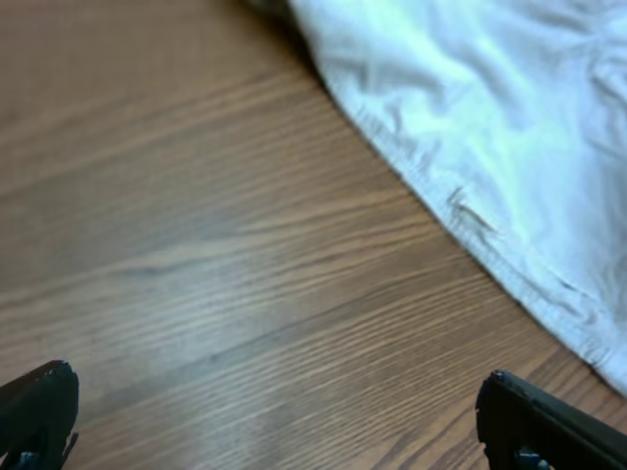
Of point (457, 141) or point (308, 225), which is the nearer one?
point (308, 225)

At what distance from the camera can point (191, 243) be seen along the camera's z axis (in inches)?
10.68

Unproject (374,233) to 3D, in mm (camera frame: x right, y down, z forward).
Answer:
(45, -1, 322)

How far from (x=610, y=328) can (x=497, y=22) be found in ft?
0.907

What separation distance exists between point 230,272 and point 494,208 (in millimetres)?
231

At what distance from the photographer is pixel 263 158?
31.3 cm

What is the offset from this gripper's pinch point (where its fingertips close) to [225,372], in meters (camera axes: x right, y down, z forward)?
(-0.045, 0.049, 0.156)

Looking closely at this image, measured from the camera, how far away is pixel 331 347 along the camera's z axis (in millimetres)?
279

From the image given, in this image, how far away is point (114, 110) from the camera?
28.6 cm

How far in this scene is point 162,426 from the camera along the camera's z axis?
229 millimetres

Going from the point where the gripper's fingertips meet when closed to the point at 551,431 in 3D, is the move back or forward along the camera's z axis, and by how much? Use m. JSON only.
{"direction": "back", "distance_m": 0.020}

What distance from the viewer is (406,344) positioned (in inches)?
11.75

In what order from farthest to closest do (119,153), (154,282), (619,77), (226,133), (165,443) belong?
(619,77) → (226,133) → (119,153) → (154,282) → (165,443)

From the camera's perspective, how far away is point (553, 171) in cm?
40.7

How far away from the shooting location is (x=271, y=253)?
0.288 metres

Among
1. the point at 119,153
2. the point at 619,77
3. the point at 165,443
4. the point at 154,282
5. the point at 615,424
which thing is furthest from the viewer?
the point at 619,77

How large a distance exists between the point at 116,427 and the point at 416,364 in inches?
7.55

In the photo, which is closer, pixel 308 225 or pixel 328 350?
pixel 328 350

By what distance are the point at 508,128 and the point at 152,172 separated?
0.307 metres

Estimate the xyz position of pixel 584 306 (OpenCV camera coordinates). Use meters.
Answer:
(0.223, 0.059, 0.366)

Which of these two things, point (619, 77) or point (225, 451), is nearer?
point (225, 451)

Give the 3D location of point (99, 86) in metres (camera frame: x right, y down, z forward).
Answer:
(-0.151, -0.105, 0.289)

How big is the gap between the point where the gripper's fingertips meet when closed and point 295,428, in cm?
17.8

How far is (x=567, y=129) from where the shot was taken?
0.415m

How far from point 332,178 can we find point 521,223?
0.568ft

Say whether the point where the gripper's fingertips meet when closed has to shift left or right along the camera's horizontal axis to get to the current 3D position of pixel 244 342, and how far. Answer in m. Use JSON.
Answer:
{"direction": "left", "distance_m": 0.035}

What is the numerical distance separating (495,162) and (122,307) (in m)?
0.322
